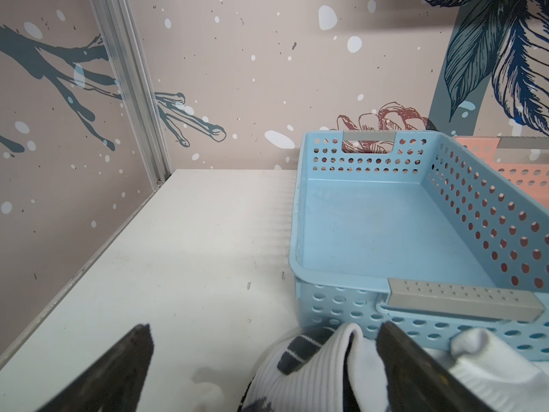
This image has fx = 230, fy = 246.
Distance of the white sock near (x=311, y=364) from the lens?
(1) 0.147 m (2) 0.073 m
1

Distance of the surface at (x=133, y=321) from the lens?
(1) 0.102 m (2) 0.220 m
2

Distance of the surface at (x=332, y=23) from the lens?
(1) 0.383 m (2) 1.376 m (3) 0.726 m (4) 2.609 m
1

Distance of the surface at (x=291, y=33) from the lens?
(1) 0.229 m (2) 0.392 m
2

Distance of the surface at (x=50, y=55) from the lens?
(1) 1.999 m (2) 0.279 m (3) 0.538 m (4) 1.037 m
2

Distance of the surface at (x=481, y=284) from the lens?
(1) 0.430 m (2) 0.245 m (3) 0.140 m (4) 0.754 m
2

